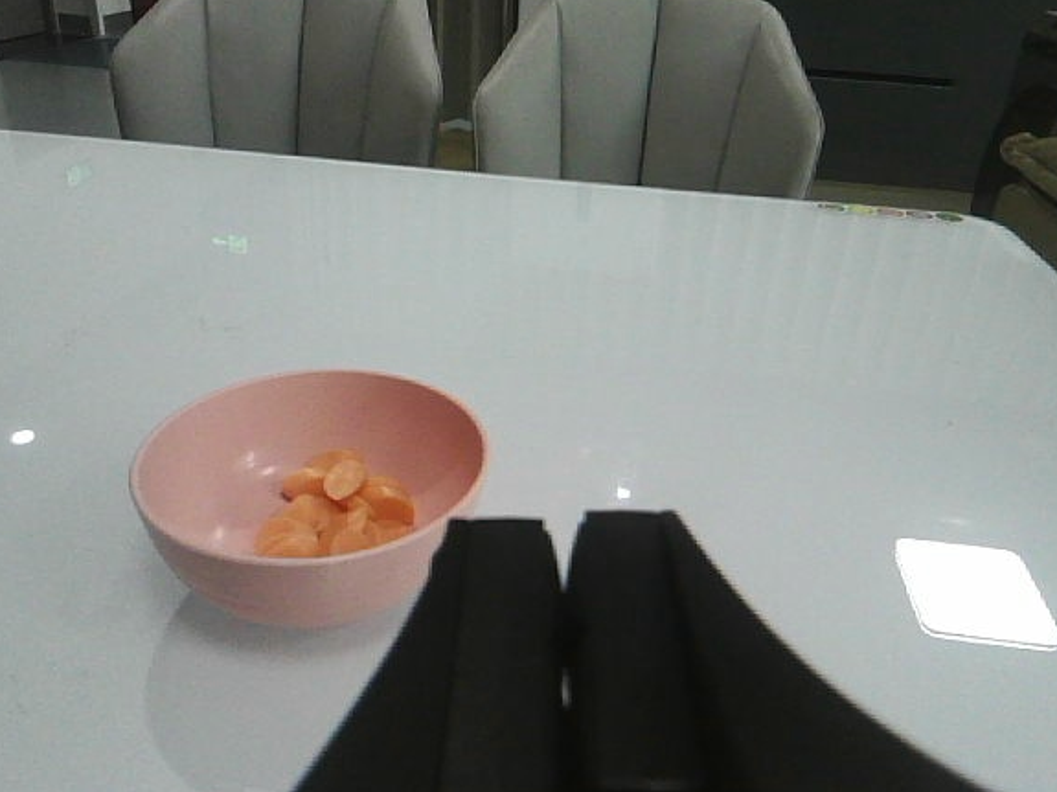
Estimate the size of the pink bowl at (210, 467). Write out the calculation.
Real size ~ 12.4 cm
Edges: (133, 498), (475, 498)
Apparent size = 475 - 133 = 342 px
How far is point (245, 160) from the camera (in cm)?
90.6
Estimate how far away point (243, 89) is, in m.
1.384
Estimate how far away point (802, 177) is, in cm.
119.8
